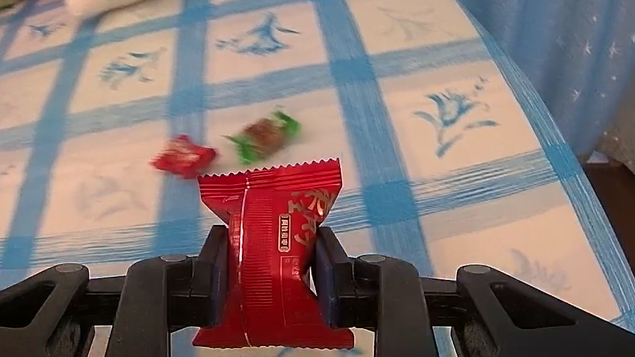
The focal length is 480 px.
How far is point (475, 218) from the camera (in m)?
0.237
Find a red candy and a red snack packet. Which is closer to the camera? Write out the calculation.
Red candy: pixel (183, 155), depth ≈ 28.9 cm
Red snack packet: pixel (276, 251), depth ≈ 12.7 cm
Compare the depths: 12.7 < 28.9
Closer: red snack packet
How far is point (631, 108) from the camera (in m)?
0.861
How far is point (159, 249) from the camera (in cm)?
26.3
